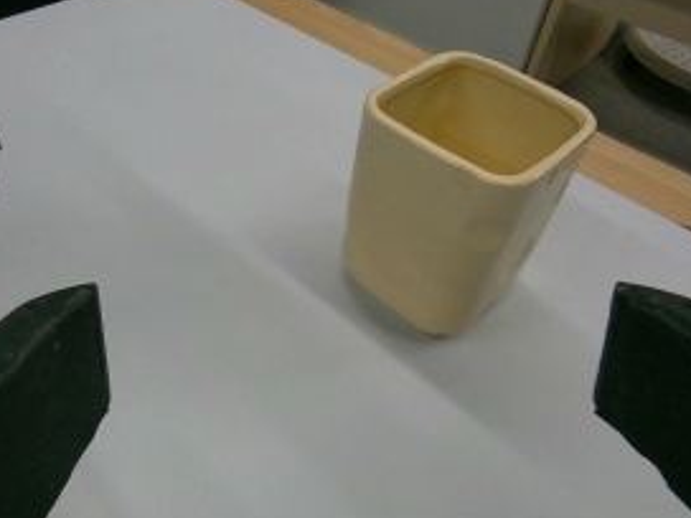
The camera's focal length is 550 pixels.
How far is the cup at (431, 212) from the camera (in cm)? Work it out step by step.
Physical size ≈ 12.7 cm
Endpoints: (386, 303), (504, 67)
Size in pixels = √((504 - 386)² + (303 - 67)²) = 264 px
Depth = focal length · physical size / size in pixels = 550 · 12.7 / 264 = 26.5 cm
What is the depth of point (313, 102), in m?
0.43
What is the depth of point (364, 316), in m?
0.30
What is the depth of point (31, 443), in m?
0.07
